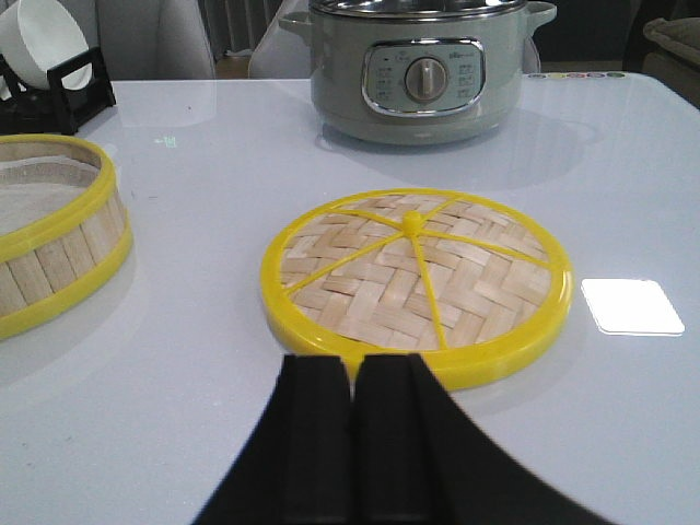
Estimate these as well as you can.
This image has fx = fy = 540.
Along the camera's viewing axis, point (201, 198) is 527 millimetres out.
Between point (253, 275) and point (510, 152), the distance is 330 millimetres.
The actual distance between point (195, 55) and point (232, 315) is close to 704 millimetres.
